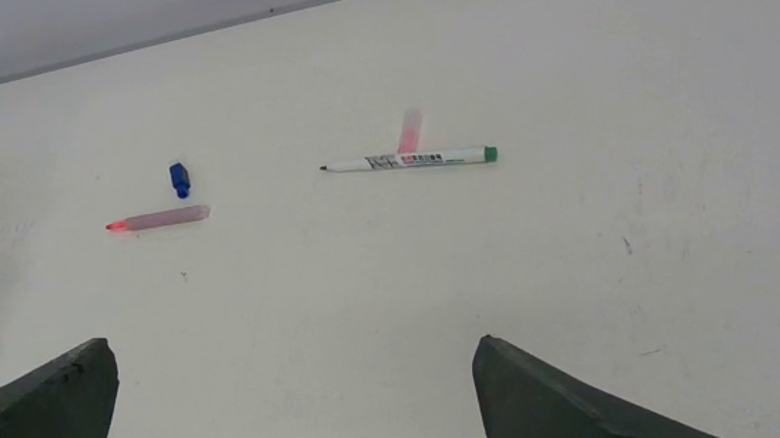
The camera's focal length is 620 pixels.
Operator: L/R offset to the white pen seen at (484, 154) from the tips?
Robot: Right by 5.0in.
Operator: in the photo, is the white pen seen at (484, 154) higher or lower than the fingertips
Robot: Higher.
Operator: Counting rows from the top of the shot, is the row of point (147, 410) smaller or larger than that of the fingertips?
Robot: Larger.
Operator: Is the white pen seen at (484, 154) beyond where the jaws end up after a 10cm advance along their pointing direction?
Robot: Yes.
